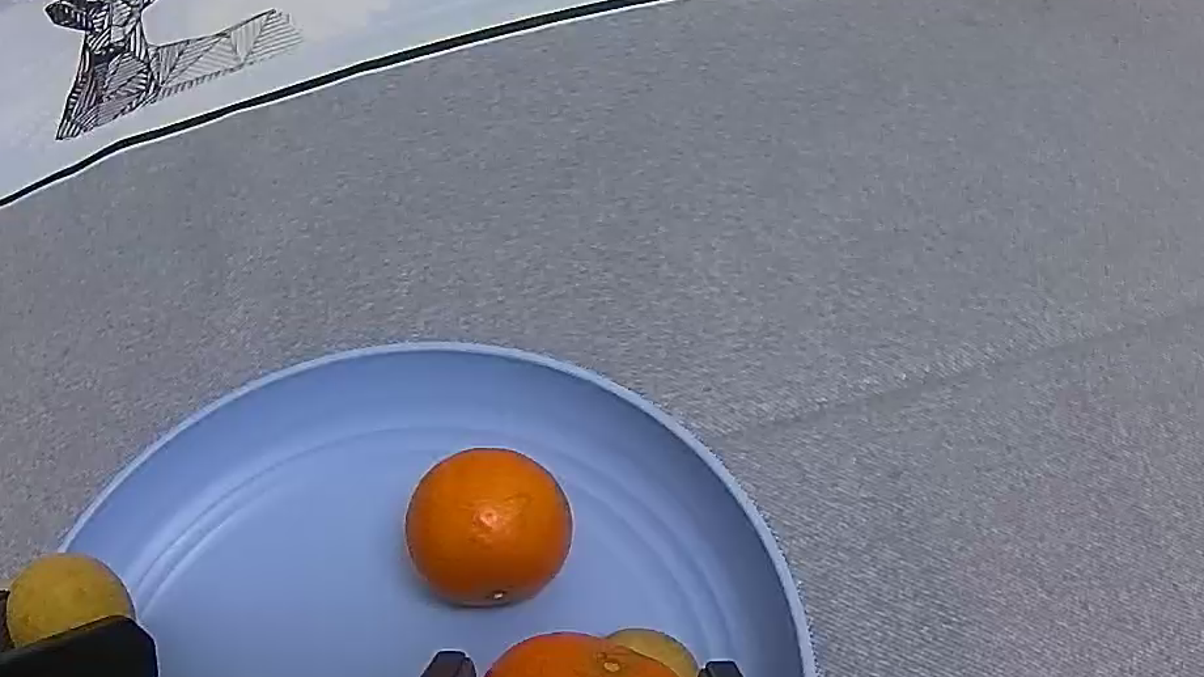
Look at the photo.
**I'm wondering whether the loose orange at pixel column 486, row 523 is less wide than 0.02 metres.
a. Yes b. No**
b

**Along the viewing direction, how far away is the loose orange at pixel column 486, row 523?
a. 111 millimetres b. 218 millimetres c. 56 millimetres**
b

